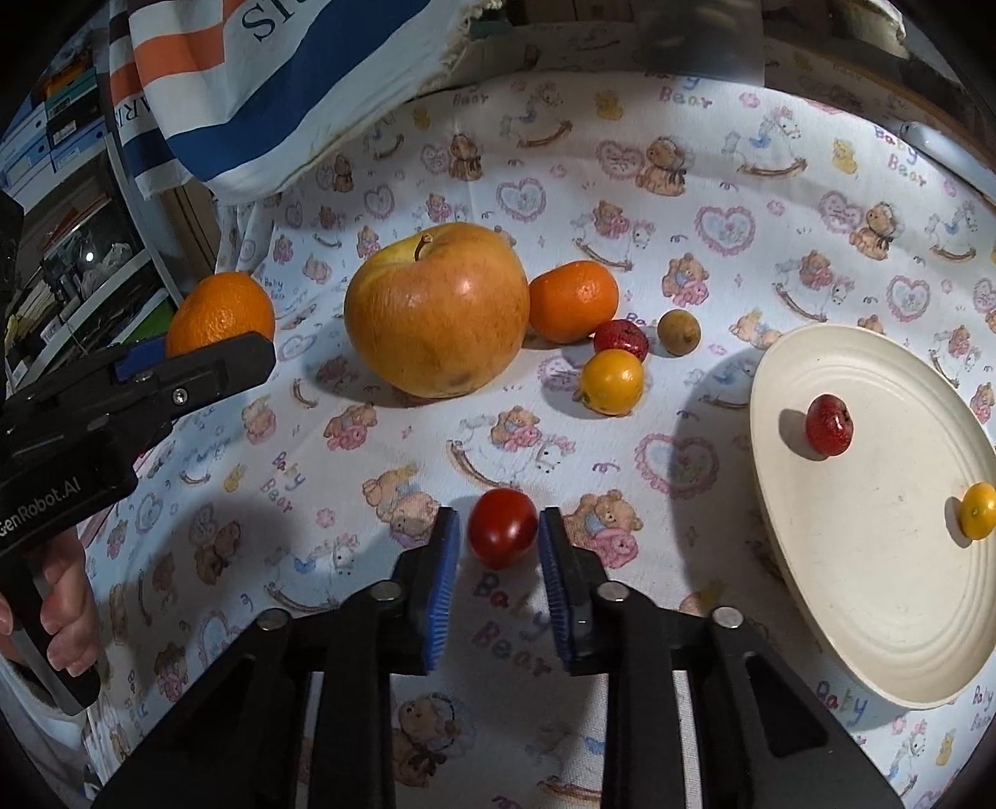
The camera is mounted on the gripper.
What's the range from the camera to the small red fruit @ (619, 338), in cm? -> 16.7 centimetres
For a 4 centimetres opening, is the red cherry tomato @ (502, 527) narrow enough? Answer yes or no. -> yes
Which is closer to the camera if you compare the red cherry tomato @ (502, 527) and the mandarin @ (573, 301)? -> the red cherry tomato
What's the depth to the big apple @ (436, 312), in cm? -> 13.5 centimetres
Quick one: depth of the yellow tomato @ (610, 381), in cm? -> 15.0 centimetres
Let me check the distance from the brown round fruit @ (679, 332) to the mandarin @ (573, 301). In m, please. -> 0.055 metres
